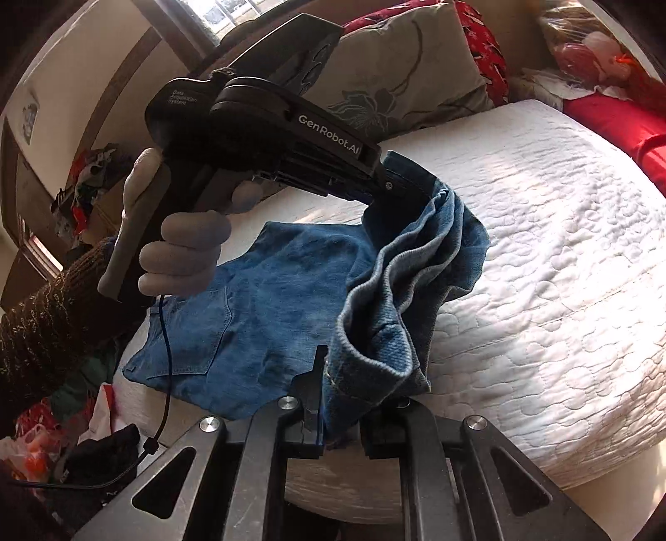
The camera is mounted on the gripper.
In this image, the depth of the spot at (262, 107) is roughly eight centimetres.
The photo places the spot at (238, 393) at a depth of twenty-three centimetres.
In this image, the depth of the spot at (350, 214) is roughly thirty-three centimetres.
In the depth comparison of the spot at (269, 141) and the spot at (503, 144), the closer one is the spot at (269, 141).
